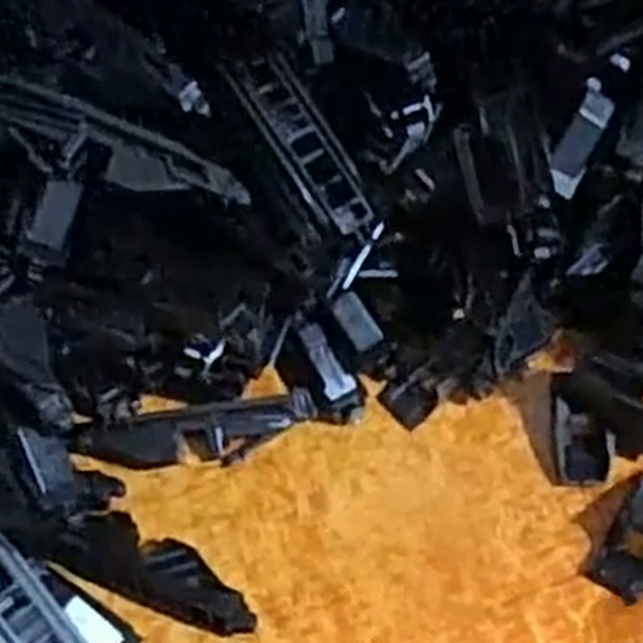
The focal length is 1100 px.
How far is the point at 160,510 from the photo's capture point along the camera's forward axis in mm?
361

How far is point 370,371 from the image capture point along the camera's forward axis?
0.38 m

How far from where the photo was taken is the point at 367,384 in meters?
0.38

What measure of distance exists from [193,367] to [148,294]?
1.10 inches

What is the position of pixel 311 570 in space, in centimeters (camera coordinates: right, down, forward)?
(-0.3, 7.9, 34.8)

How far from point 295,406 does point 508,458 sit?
0.07 m

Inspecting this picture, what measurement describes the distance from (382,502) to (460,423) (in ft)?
0.12

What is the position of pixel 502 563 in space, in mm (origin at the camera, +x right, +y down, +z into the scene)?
(57, 76, 342)

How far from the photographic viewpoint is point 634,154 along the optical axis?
0.34 meters

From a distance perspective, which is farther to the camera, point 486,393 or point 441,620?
point 486,393

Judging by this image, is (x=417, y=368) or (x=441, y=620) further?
(x=417, y=368)

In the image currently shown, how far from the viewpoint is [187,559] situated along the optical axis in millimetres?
338

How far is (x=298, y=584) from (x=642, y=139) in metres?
0.18

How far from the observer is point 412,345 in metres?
0.38

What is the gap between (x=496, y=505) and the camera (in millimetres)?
352

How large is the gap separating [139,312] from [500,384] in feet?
0.41

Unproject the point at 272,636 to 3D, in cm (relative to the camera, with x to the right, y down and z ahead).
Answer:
(-1.5, 9.7, 33.7)

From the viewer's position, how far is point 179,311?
35.1cm

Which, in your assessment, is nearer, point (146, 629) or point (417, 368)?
point (146, 629)

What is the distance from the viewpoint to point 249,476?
0.37 m

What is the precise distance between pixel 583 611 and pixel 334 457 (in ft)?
0.31
